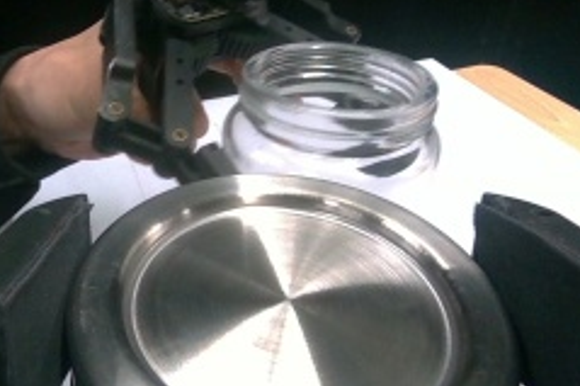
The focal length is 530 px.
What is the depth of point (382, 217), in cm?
9.5
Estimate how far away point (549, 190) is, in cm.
44.5
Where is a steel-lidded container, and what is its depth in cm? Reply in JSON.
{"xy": [290, 343], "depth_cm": 7.6}
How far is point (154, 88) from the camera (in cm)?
20.8
